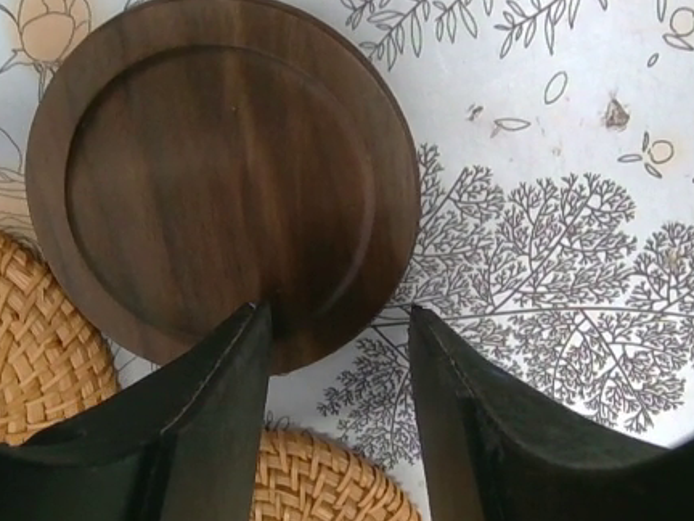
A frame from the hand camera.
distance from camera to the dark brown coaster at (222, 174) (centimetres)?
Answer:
14.0 centimetres
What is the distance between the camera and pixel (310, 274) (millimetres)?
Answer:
146 millimetres
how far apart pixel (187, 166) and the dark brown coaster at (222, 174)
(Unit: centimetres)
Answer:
0.8 centimetres
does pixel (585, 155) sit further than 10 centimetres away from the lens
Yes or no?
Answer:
yes
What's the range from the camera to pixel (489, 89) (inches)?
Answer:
5.5 inches
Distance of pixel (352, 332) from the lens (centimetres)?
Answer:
15.0 centimetres
